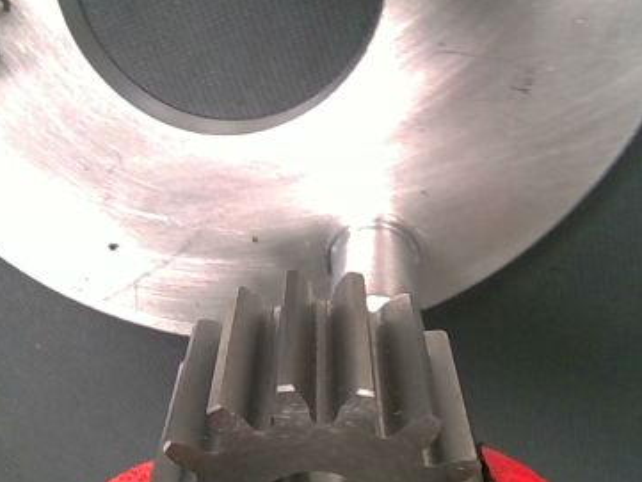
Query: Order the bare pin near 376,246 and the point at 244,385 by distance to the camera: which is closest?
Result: That would be the point at 244,385.
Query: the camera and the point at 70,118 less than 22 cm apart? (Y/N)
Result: Y
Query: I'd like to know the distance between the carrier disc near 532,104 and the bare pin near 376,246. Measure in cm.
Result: 3.3 cm or so.
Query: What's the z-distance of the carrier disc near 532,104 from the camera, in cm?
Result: 11.5 cm or so.
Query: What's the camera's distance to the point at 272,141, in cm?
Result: Around 12.1 cm.
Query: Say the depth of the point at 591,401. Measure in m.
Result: I'd say 0.150 m.
